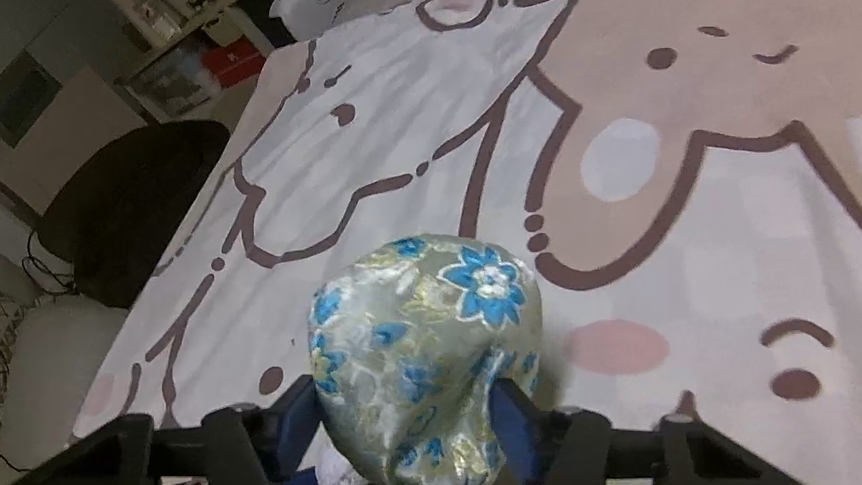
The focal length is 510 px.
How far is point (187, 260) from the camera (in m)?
0.434
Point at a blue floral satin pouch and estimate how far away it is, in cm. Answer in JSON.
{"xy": [434, 349], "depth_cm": 12.3}
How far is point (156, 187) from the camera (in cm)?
100.5
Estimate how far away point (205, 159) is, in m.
1.075
